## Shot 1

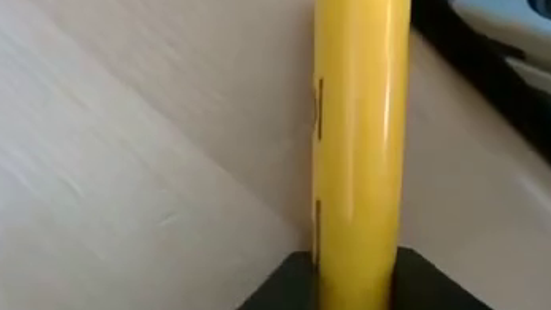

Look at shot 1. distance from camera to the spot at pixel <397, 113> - 9.2 centimeters.
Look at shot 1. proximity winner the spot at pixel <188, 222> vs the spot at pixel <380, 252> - The spot at pixel <380, 252>.
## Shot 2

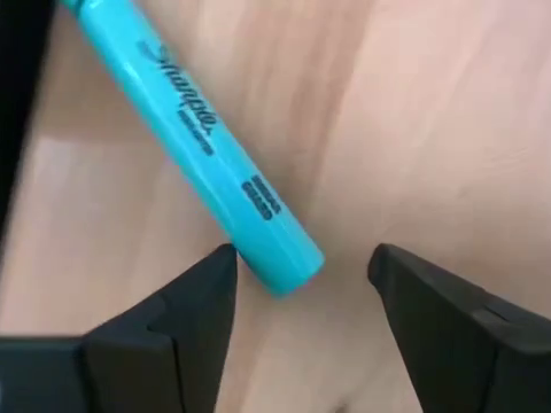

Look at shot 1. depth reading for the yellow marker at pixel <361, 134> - 9.0 centimeters.
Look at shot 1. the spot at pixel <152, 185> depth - 11.4 centimeters.
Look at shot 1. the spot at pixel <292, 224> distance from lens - 11.7 centimeters.
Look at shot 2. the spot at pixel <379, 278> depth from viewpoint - 10.3 centimeters.
